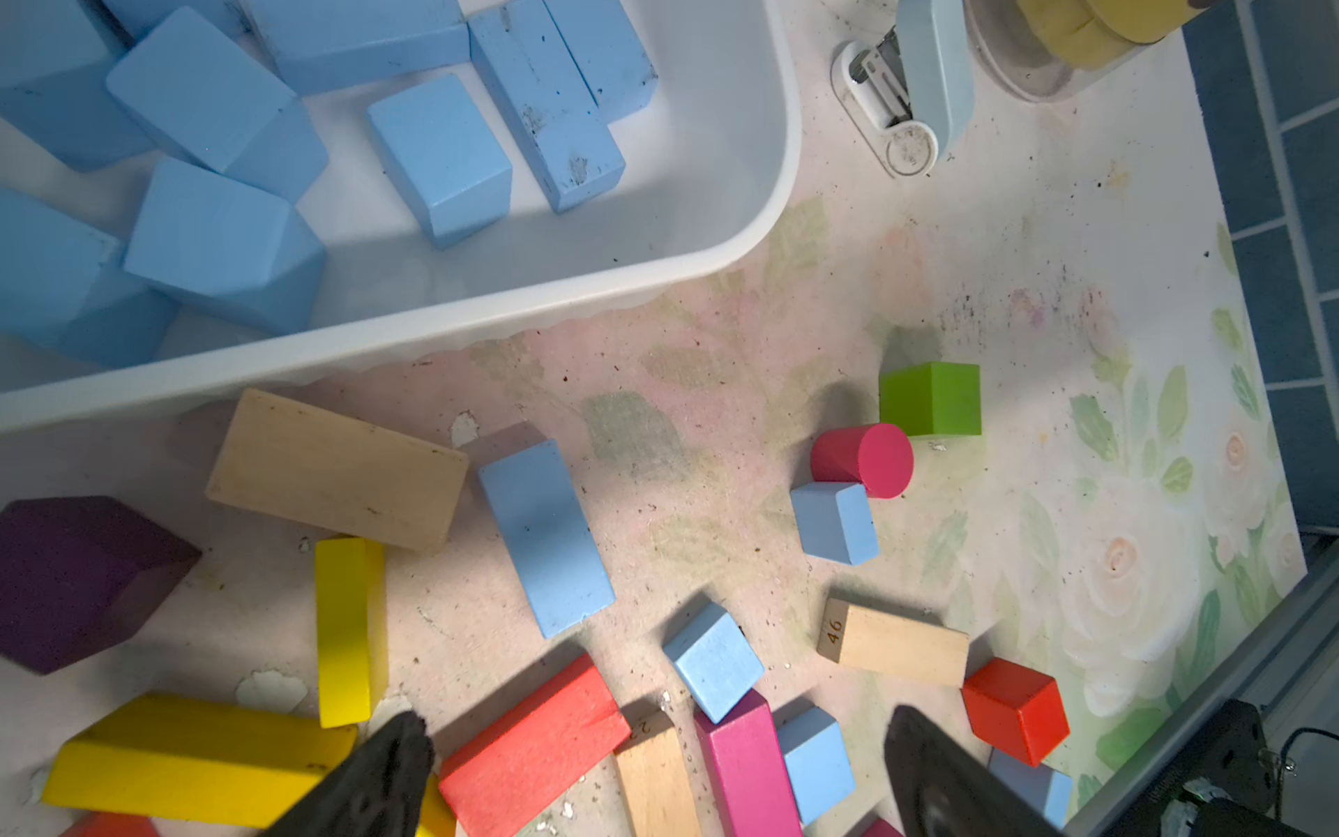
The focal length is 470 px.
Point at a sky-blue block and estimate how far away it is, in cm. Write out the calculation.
Pixel: (527, 480)
Opposite edges: (515, 454), (581, 621)
Size in the image = sqrt((581 - 515)**2 + (621 - 454)**2) = 180 px
Real size ~ 5.9 cm
Distance from the camera = focal length * real size / size in the image = 470 * 5.9 / 180 = 15.4 cm
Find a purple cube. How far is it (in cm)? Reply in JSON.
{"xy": [127, 570], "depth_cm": 11.7}
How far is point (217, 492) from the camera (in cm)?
12.2
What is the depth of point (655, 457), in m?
0.19
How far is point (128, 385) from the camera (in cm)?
9.5
